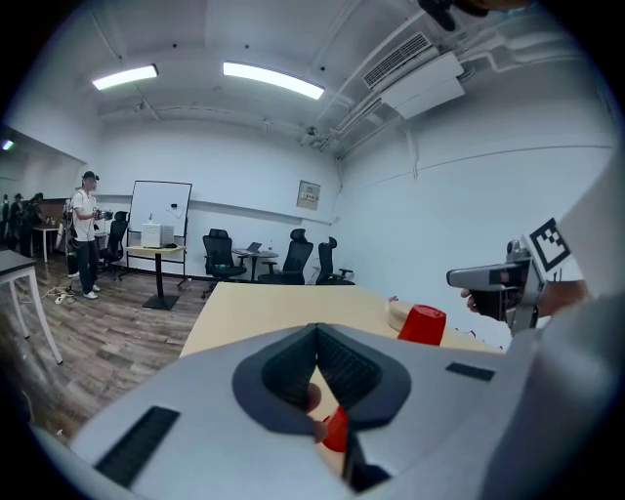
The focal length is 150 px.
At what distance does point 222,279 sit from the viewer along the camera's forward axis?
2442 millimetres

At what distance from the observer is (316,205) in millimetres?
2963

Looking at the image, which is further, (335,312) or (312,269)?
(312,269)

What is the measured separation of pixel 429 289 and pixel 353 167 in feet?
8.297

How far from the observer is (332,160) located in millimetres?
2947

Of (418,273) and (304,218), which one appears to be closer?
(418,273)

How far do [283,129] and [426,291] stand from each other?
3463 millimetres

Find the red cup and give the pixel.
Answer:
[423,324]

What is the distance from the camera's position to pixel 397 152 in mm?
1722

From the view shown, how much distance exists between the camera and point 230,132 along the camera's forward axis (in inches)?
82.92

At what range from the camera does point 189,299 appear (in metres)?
1.676

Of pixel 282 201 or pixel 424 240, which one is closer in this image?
pixel 424 240

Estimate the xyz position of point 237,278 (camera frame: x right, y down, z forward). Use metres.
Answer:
(-1.402, 0.506, 2.594)

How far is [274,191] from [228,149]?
1199mm

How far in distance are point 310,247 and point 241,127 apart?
267.0 centimetres

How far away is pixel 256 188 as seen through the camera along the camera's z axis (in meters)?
2.483

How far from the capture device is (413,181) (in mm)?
1541

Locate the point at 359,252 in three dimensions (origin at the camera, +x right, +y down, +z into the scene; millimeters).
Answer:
(790, 6, 2378)
